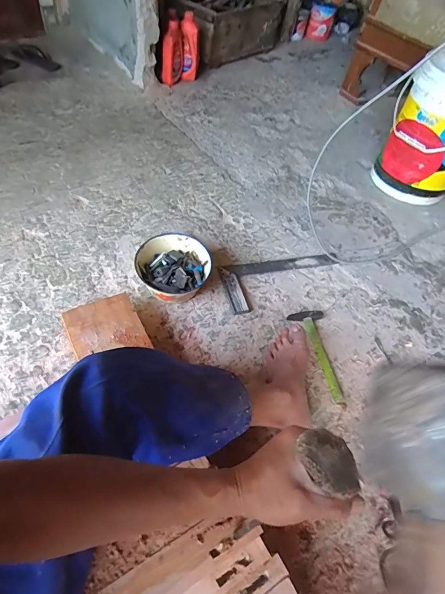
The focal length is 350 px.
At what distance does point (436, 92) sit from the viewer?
1.086 meters

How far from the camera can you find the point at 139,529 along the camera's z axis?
0.307 metres

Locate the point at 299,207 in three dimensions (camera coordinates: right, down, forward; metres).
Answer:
(0.244, -0.288, 1.203)

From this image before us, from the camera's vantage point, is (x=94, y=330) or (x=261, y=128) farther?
(x=261, y=128)

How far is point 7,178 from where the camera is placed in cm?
106.8

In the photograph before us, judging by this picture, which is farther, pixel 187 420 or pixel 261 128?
pixel 261 128

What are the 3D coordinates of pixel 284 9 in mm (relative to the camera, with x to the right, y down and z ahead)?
(329, -1589, 2078)

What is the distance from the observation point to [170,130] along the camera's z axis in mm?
1377

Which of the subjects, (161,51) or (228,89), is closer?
(161,51)

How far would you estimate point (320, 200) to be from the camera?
1.246 metres

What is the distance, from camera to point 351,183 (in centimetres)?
133.9

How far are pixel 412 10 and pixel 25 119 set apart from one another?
150.0 centimetres

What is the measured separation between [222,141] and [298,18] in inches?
53.62

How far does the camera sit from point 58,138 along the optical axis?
4.006ft

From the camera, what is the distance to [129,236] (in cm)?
100.2

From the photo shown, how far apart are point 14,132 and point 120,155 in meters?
0.363

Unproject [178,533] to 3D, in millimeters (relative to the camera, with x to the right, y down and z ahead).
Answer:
(-64, 333, 474)

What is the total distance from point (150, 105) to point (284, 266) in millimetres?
983

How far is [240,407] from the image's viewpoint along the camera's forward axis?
0.583m

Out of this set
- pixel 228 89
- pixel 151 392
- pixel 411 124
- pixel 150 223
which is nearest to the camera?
pixel 151 392

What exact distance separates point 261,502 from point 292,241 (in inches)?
34.05

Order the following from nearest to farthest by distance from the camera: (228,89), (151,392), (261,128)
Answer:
1. (151,392)
2. (261,128)
3. (228,89)

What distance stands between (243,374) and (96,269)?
46.7cm
